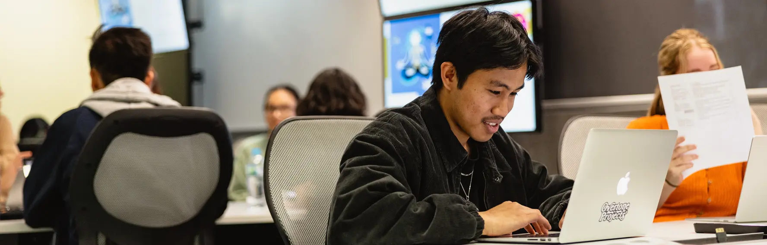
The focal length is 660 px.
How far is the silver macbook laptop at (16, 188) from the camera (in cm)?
225.8
